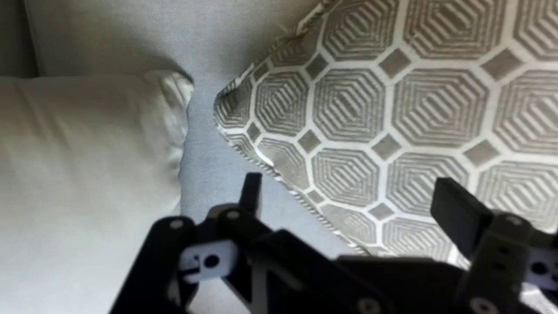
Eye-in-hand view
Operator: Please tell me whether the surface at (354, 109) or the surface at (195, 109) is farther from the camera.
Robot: The surface at (195, 109).
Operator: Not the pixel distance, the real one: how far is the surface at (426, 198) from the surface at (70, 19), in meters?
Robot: 0.311 m.
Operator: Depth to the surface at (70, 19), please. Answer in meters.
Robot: 0.270 m.
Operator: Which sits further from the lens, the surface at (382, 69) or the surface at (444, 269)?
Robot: The surface at (382, 69).
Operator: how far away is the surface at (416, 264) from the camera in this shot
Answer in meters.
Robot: 0.094 m.
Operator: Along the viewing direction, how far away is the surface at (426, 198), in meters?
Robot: 0.196 m.
